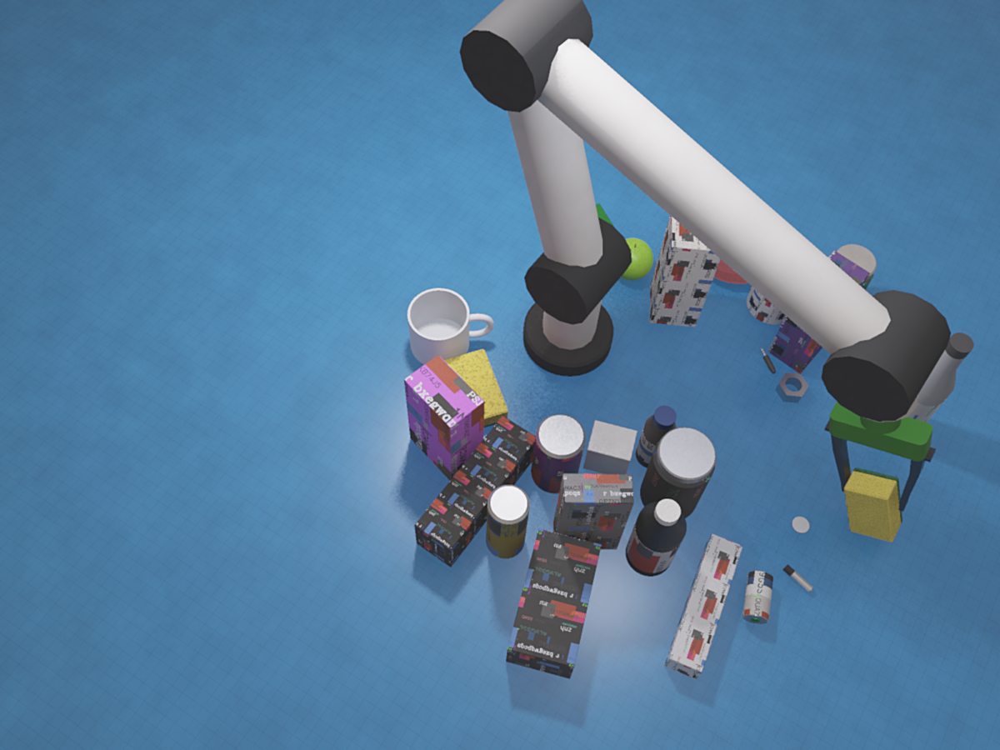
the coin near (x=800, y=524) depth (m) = 1.40
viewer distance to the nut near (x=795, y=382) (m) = 1.51
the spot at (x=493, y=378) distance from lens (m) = 1.47
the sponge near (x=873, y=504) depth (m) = 1.32
